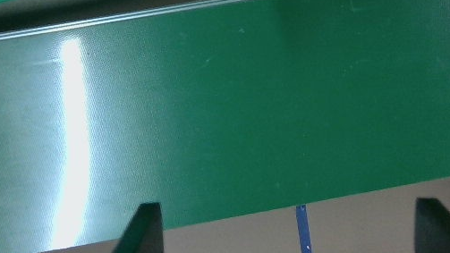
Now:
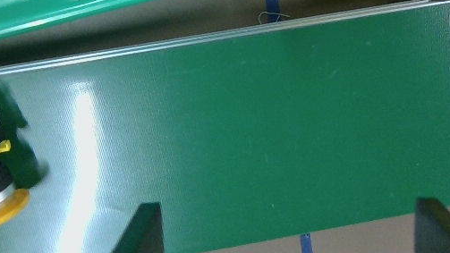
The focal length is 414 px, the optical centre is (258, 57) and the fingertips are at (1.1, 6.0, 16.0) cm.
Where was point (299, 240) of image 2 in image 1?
[294, 211]
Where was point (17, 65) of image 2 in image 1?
[1, 34]
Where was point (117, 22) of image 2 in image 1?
out of view
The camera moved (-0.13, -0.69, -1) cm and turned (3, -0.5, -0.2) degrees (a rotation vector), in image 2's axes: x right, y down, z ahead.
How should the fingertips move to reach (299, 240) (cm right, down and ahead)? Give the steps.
Match in image 1: (294, 211)
Lens distortion: small
With the camera's turn undone = (294, 211) rotated by (-3, 0.5, 0.2) degrees = (298, 236)
Parallax in y = 236 - 240 = -4 px, too small to triangulate
Depth ≈ 37.9 cm
Right of the camera = (x - centre x) · depth / focal length = (299 - 258) · 37.9 / 414 = 3.8 cm
Down from the camera = (y - centre y) · depth / focal length = (240 - 57) · 37.9 / 414 = 16.8 cm
From the fingertips = (right, down, depth) - fingertips = (3.8, 16.8, 37.9) - (1.1, 6.0, 16.0) = (2.7, 10.8, 21.9) cm
Would closing now pinch that exact spot? no
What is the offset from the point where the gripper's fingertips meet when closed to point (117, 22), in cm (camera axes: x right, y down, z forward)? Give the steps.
Match in image 1: out of view, so can't triangulate
Depth ≈ 31.9 cm
Right of the camera = (x - centre x) · depth / focal length = (117 - 258) · 31.9 / 414 = -10.9 cm
Down from the camera = (y - centre y) · depth / focal length = (22 - 57) · 31.9 / 414 = -2.7 cm
From the fingertips = (right, down, depth) - fingertips = (-10.9, -2.7, 31.9) - (1.1, 6.0, 16.0) = (-12.0, -8.7, 15.9) cm
Would closing now pinch that exact spot? no
